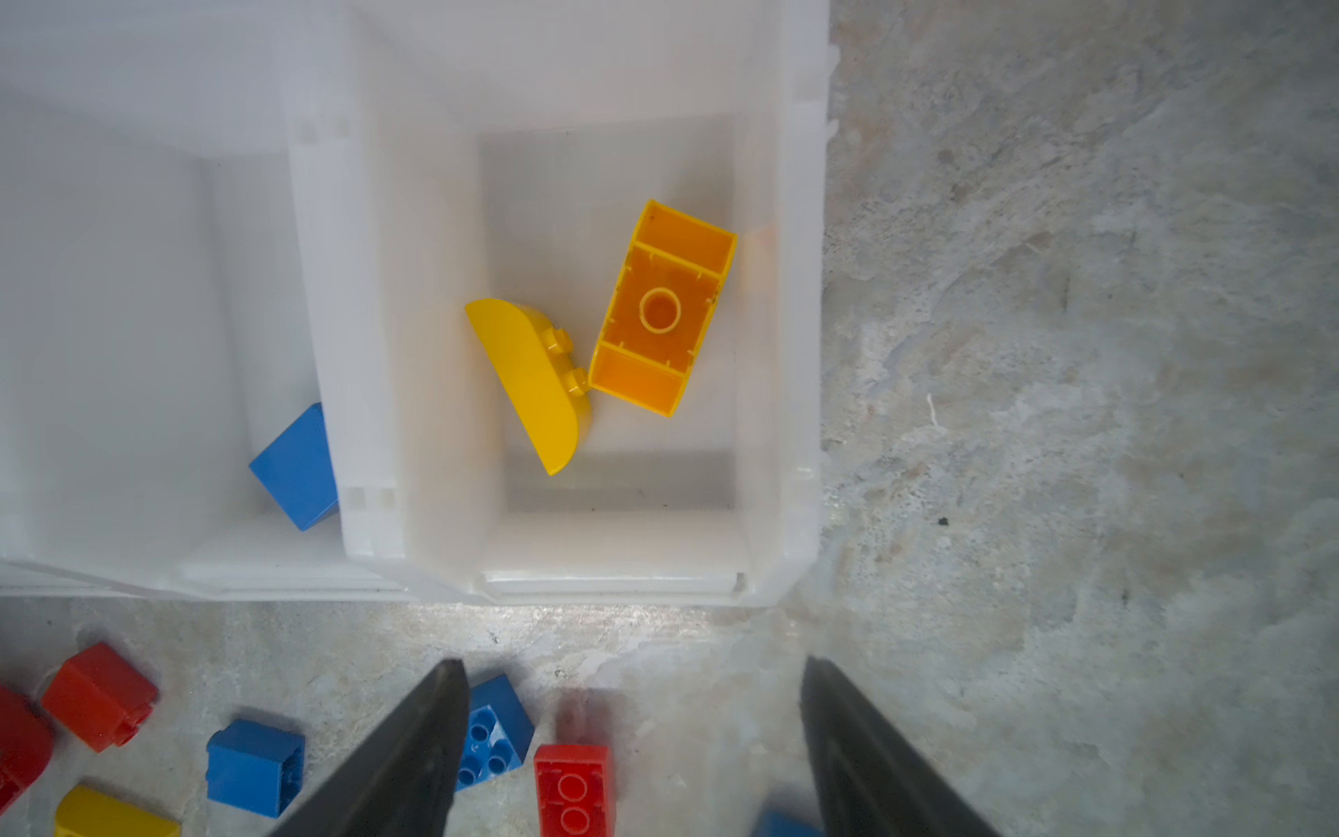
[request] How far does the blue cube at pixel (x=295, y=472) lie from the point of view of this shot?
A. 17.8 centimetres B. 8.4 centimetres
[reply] A. 17.8 centimetres
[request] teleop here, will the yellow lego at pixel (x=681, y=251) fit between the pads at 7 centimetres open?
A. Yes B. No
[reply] A. Yes
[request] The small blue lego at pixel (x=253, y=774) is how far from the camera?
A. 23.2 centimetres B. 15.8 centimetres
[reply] A. 23.2 centimetres
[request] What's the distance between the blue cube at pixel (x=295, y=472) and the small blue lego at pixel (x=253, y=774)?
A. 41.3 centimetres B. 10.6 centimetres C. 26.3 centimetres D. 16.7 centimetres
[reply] D. 16.7 centimetres
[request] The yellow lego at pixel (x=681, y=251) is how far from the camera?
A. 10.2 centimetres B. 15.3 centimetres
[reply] B. 15.3 centimetres
